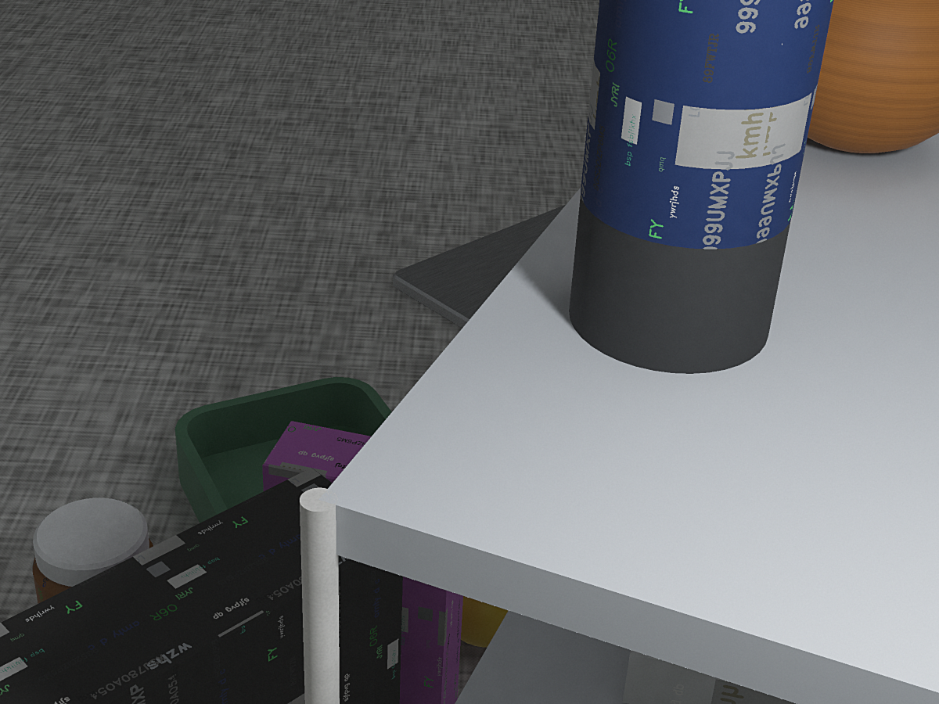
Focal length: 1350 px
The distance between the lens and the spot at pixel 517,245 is 117.2 centimeters.
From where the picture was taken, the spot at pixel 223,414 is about 90.2 centimeters away.
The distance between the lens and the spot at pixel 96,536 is 68.1 centimeters.
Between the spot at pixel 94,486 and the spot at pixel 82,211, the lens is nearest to the spot at pixel 94,486.
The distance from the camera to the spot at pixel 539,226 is 120.5 centimeters.
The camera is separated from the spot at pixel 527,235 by 118.9 centimeters.
